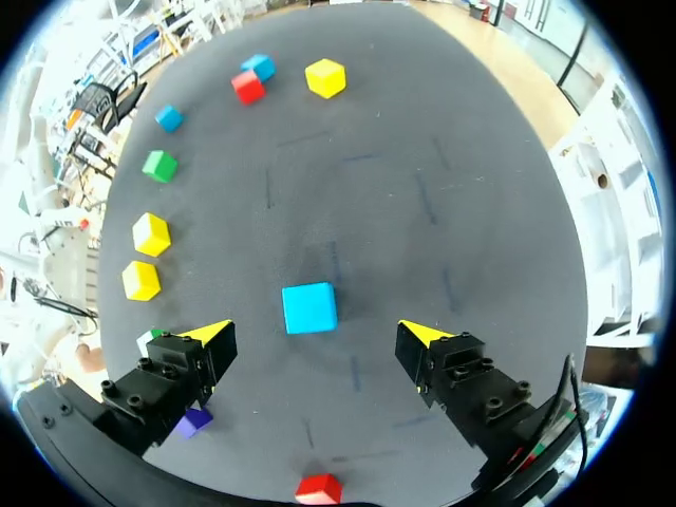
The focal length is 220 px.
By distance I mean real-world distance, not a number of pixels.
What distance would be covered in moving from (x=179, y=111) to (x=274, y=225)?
11.29 inches

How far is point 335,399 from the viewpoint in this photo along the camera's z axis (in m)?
0.146

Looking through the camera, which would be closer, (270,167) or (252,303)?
(252,303)

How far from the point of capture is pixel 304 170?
19.1 cm

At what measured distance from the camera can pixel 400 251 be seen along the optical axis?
0.538 feet

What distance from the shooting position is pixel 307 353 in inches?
6.21

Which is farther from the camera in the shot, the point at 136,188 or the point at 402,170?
the point at 136,188

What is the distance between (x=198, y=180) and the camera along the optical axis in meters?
0.210

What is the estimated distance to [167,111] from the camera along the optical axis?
21.8cm

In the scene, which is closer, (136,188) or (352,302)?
(352,302)

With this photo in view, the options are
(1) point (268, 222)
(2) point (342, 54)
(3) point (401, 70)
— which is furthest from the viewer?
(2) point (342, 54)

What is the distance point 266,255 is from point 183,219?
11.0cm

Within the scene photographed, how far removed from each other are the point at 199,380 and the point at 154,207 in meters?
0.245

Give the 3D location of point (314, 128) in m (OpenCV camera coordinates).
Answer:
(-0.009, -0.117, 0.200)

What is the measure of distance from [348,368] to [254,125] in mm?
255

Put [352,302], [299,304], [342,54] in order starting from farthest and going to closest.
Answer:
[342,54], [352,302], [299,304]

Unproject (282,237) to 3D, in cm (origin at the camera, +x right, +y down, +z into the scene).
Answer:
(-3.3, -0.7, 18.0)

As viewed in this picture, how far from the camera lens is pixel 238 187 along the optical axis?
0.198m

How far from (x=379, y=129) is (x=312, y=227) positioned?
11.7 cm

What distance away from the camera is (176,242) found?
198mm

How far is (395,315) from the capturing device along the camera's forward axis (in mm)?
155

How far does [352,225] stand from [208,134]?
8.28 inches

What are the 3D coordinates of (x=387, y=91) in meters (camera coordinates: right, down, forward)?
(0.072, -0.174, 0.200)
